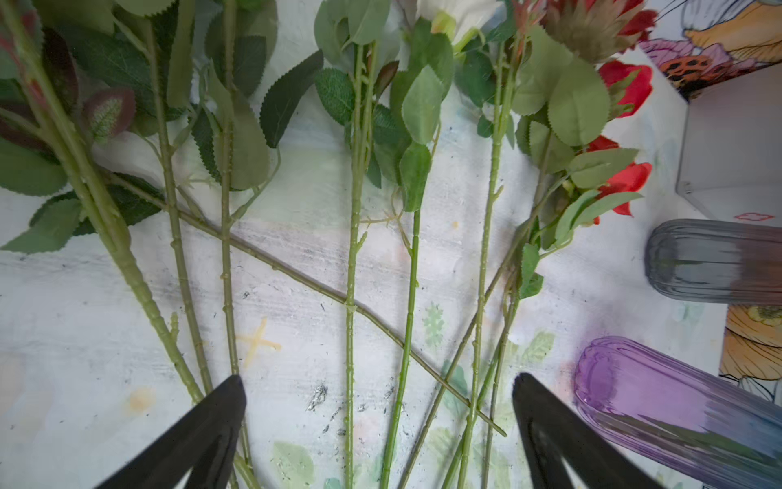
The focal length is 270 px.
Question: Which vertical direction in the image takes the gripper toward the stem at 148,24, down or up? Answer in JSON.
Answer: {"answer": "up"}

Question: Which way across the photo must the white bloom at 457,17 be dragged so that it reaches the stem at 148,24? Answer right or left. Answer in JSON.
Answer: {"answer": "left"}

